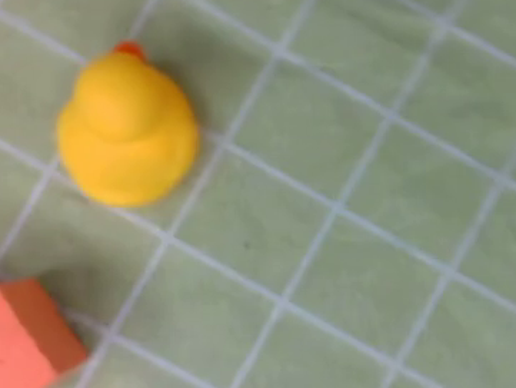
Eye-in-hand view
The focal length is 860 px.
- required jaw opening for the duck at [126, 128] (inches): 2
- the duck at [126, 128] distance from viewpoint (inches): 12
